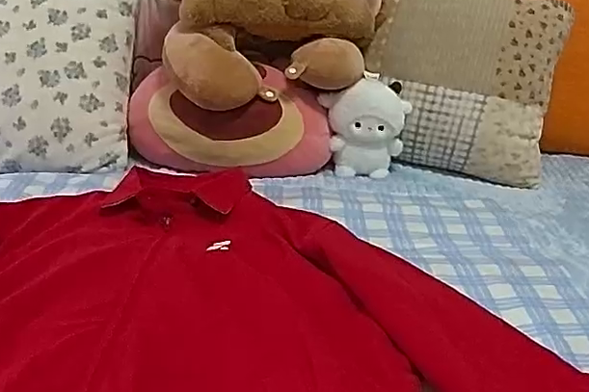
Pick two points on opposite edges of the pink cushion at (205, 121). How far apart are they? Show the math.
True span ≈ 33.4 cm
Edges: (128, 121), (327, 121)
Span in the image = 327 - 128 = 199 px
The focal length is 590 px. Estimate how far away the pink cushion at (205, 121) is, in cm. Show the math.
Depth = focal length × true span / span in the image = 590 × 33.4 / 199 = 99.0 cm
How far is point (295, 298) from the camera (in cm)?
56.9
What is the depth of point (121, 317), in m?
0.537
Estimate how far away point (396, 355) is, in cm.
50.6
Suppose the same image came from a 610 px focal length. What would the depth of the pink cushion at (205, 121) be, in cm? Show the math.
Depth = focal length × true span / span in the image = 610 × 33.4 / 199 = 102.4 cm
